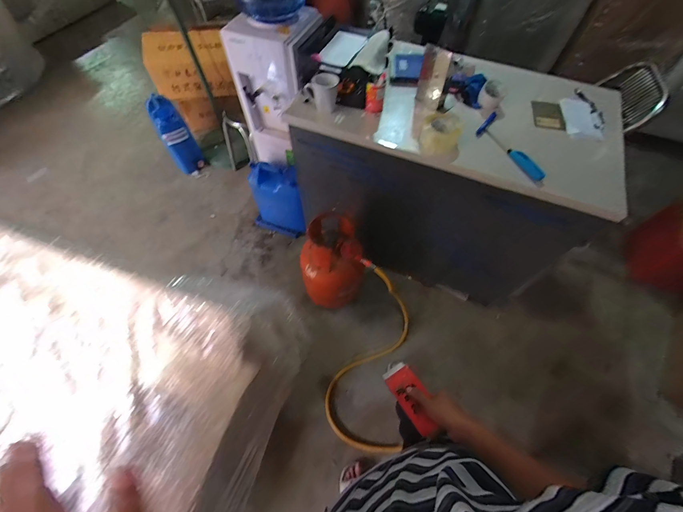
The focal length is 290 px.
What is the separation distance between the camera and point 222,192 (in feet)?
6.79

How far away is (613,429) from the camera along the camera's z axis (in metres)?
1.30

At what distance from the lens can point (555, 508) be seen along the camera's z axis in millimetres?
253

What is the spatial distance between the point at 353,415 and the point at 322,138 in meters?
1.23

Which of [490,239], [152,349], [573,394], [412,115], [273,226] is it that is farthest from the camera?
[273,226]

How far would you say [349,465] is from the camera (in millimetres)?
1238

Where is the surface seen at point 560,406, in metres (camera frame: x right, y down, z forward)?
(1.036, 0.714, 1.362)

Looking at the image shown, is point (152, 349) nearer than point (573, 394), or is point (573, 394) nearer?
point (152, 349)

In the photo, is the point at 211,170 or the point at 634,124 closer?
the point at 634,124

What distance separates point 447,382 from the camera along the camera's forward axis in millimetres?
1468

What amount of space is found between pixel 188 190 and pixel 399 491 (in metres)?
2.28

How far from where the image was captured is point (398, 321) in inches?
59.80

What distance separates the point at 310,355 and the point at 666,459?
1616 mm

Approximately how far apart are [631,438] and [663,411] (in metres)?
0.21

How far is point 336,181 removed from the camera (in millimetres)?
1291

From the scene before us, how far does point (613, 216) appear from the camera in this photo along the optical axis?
2.717 ft

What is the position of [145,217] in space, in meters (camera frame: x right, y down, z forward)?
(-1.369, -0.269, 2.004)

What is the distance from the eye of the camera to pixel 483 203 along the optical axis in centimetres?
105.0

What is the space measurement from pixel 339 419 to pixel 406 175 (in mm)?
1108

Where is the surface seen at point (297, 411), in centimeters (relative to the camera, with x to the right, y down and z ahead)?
(-19.6, 69.7, 128.5)

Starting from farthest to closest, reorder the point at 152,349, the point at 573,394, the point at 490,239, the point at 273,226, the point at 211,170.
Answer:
the point at 211,170, the point at 273,226, the point at 573,394, the point at 490,239, the point at 152,349

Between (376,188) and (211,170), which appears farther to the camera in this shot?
(211,170)

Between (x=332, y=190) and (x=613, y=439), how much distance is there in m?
1.70
